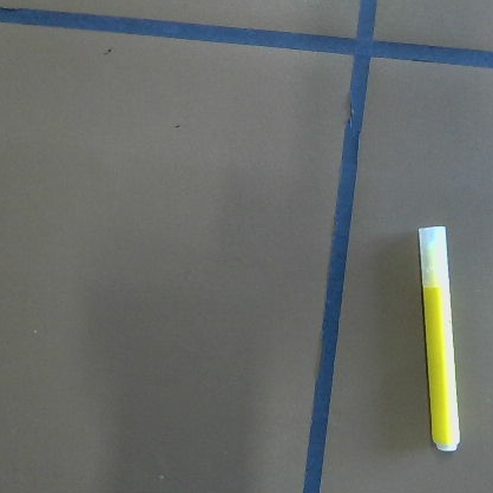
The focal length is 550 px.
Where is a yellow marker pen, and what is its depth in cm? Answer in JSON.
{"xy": [433, 251], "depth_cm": 32.7}
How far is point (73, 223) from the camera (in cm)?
34.6
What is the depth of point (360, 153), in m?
0.338
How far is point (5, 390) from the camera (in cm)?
34.7
